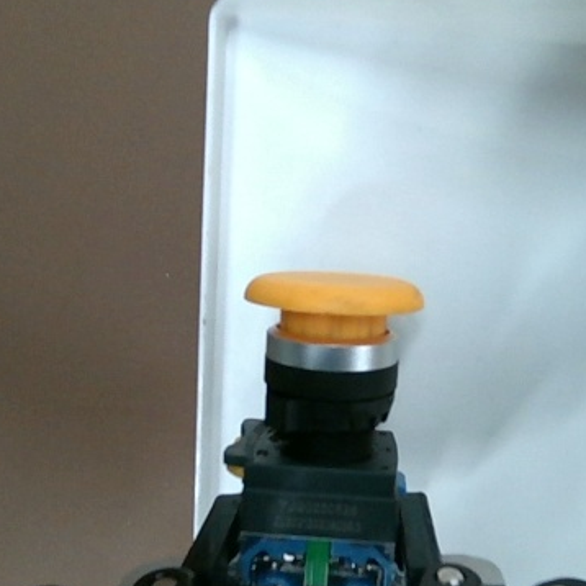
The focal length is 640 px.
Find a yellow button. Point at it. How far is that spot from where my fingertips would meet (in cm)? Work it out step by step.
Where the fingertips would meet: pixel (320, 526), depth: about 16.4 cm
Yellow button: pixel (334, 308), depth: about 14.1 cm
Ahead = object depth - fingertip depth = 14.1 - 16.4 = -2.3 cm
Right of the fingertips: about 0.5 cm
Down from the fingertips: about -5.7 cm
Distance = sqrt(ahead^2 + right^2 + down^2) = sqrt((-2.3)^2 + 0.5^2 + (-5.7)^2) = 6.2 cm
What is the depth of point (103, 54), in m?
0.370
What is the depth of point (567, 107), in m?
0.236
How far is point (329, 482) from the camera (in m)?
0.139
